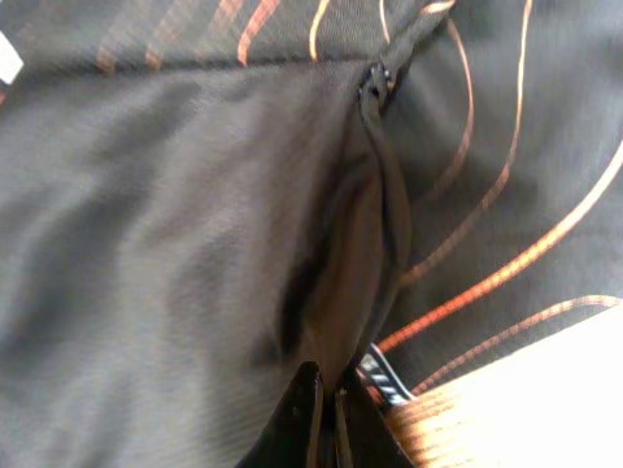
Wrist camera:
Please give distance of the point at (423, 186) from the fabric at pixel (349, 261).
About 24 mm
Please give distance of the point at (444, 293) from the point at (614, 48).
About 59 mm
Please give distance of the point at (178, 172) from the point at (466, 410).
About 93 mm
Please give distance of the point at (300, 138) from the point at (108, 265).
About 65 mm
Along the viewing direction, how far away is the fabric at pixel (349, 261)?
About 97 mm
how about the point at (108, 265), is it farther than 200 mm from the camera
Nope
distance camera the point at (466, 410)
About 103 mm
